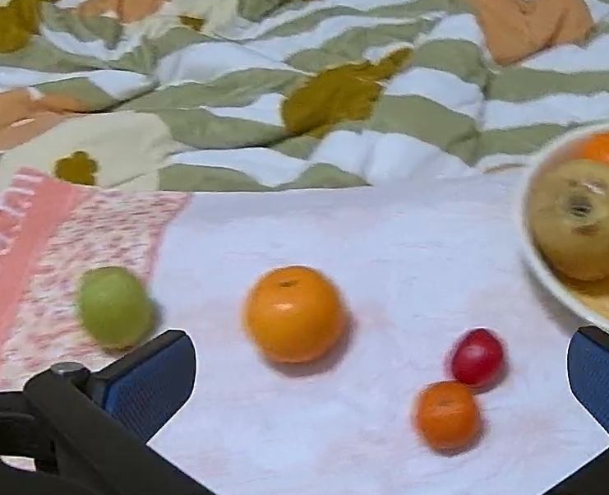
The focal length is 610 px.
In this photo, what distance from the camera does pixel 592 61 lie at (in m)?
0.817

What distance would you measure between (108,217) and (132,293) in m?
0.144

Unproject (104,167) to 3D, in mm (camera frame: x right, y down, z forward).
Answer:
(-277, -105, 813)

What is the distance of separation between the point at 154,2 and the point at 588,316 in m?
1.024

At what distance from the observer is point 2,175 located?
816mm

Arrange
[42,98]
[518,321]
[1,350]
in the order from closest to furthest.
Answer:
[518,321] < [1,350] < [42,98]

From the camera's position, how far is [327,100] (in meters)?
0.814

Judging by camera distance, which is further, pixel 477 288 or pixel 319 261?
pixel 319 261

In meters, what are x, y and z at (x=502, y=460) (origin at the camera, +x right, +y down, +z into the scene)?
(0.100, 0.113, 0.296)

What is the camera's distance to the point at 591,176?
0.319 m

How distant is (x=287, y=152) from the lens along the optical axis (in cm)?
80.7

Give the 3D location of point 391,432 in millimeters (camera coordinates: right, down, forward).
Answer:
(45, 100, 321)

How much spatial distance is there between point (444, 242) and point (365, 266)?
0.055m

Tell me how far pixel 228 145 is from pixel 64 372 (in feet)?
2.397

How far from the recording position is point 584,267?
1.063 ft

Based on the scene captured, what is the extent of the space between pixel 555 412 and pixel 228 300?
8.55 inches

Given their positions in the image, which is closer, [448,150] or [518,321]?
[518,321]

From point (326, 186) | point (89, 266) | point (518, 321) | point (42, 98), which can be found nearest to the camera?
point (518, 321)

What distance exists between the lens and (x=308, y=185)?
68.2 centimetres

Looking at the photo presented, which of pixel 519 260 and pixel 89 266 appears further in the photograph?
pixel 89 266

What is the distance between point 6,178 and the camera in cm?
81.2

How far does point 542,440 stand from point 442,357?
77 millimetres

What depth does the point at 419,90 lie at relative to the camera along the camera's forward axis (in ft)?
2.474
